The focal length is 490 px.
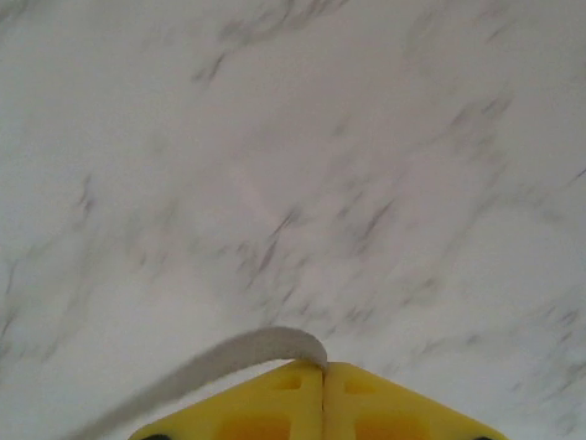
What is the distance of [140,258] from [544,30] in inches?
6.84

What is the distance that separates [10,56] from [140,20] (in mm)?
68

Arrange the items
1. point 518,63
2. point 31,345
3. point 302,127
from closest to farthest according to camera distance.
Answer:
point 518,63 < point 302,127 < point 31,345

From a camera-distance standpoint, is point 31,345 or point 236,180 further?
point 31,345

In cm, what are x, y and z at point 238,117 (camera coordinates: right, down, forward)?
(-2.1, -4.0, 19.0)

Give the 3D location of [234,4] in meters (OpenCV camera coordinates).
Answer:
(-0.023, -0.085, 0.191)

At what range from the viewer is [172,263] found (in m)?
0.20

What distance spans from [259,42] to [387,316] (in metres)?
0.11

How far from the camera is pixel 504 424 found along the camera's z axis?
0.16 m

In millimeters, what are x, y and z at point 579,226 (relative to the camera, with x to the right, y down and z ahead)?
(94, 2, 155)

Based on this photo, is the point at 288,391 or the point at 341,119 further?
the point at 341,119

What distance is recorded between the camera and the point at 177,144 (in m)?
0.20

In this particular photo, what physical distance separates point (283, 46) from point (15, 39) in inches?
5.03

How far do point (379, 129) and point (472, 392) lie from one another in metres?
0.10

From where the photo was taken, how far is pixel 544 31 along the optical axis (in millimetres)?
157

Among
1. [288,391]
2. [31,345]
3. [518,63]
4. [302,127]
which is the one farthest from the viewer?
[31,345]

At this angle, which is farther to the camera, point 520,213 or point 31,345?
point 31,345

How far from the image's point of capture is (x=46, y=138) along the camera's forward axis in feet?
0.71

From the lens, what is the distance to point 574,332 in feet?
0.51

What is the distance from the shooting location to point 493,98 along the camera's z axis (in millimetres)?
163

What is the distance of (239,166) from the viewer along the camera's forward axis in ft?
0.62

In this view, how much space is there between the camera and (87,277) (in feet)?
0.69

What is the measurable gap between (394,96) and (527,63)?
1.81 inches
